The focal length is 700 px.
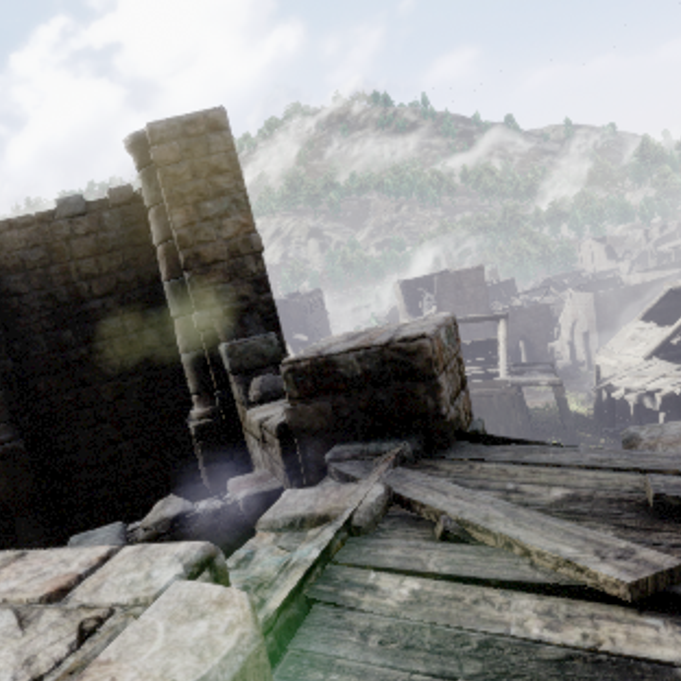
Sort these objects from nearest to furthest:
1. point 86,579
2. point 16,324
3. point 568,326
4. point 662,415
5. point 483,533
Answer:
1. point 86,579
2. point 483,533
3. point 16,324
4. point 662,415
5. point 568,326

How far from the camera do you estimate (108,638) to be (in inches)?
67.6

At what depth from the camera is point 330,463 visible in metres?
5.48

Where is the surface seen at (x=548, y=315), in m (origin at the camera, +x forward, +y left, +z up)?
(66.20, -17.58, 1.93)

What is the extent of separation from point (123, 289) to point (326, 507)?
40.3ft

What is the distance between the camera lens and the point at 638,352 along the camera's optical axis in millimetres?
41312

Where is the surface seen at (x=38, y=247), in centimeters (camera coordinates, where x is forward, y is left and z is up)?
(1493, 678, 211)

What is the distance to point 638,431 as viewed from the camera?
6.28 meters

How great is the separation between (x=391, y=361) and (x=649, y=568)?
2.74 m

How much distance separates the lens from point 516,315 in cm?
6552

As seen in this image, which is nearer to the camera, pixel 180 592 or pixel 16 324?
pixel 180 592

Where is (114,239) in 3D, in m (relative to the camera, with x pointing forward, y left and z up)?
(15.47, 5.16, 2.32)

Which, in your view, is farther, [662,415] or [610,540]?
[662,415]

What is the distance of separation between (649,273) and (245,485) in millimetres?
82267

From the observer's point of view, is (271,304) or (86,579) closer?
(86,579)

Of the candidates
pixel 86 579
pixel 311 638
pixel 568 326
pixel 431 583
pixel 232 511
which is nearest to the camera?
pixel 86 579

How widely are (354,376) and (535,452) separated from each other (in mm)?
1496

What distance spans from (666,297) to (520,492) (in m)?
43.9

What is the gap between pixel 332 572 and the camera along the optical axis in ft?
12.2

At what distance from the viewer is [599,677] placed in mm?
2935

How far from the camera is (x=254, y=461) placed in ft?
35.5

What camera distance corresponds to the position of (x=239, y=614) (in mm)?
1758

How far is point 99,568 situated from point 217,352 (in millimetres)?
9137
